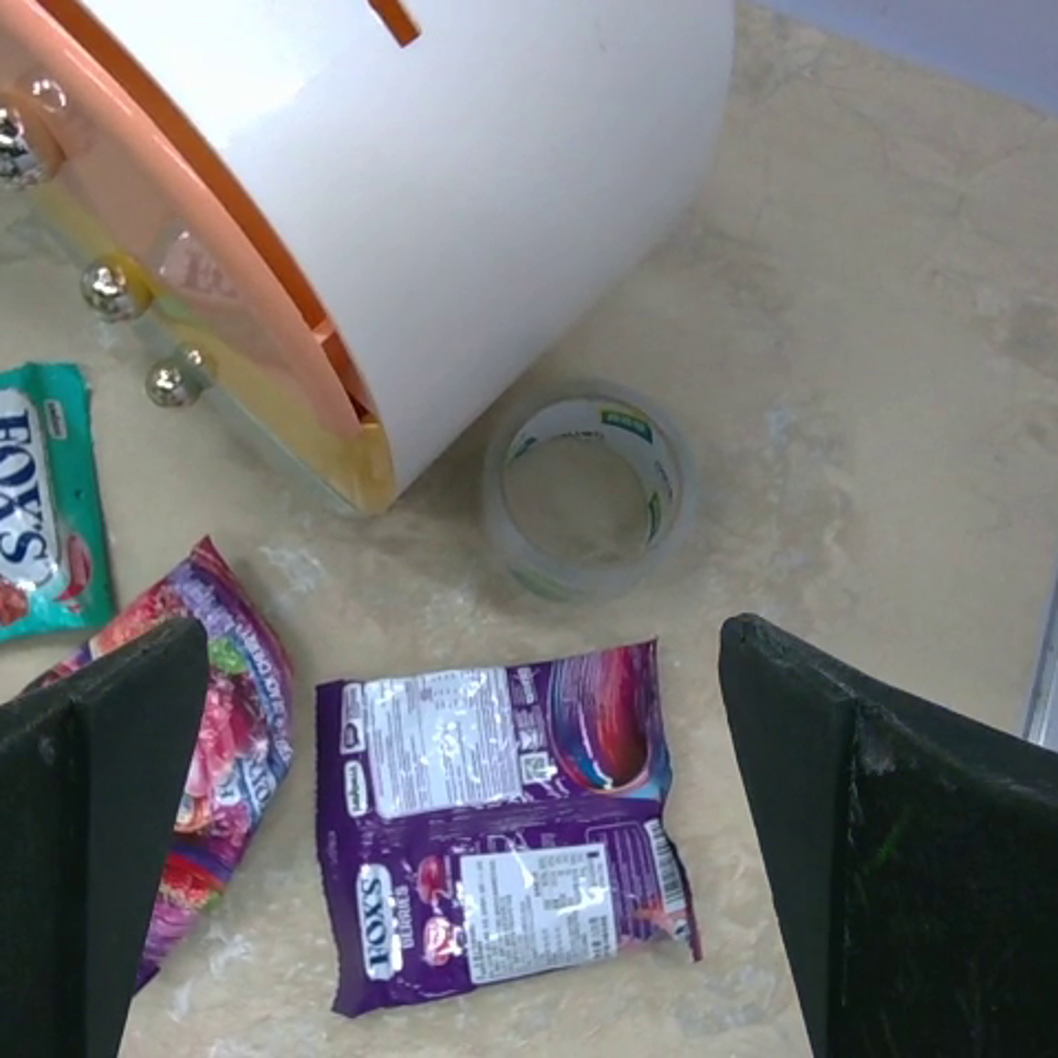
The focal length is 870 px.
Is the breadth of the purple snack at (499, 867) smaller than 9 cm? no
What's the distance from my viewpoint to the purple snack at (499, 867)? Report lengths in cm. 35.3
